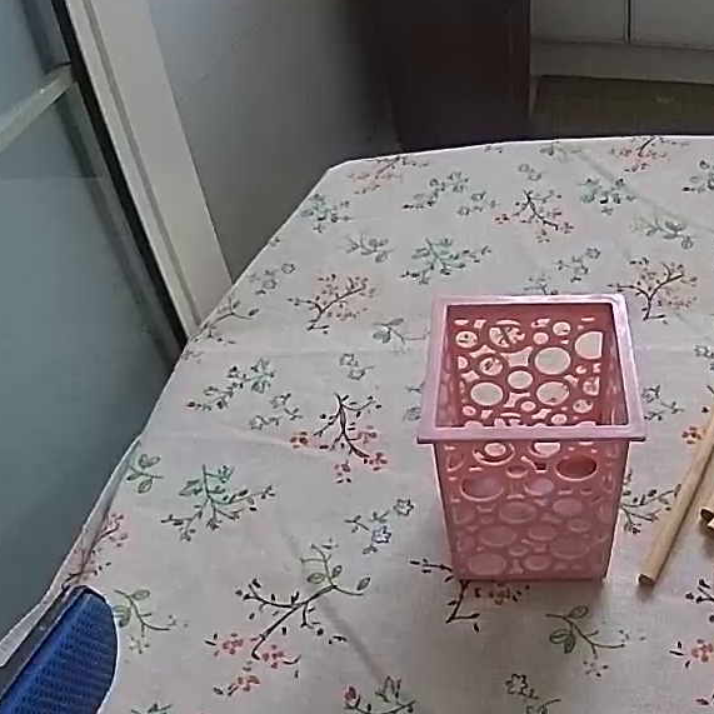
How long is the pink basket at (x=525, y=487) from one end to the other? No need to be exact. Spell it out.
One hundred nineteen millimetres.
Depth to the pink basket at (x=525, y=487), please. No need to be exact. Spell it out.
Two hundred eighty-two millimetres.
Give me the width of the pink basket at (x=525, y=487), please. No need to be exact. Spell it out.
Seventy-six millimetres.
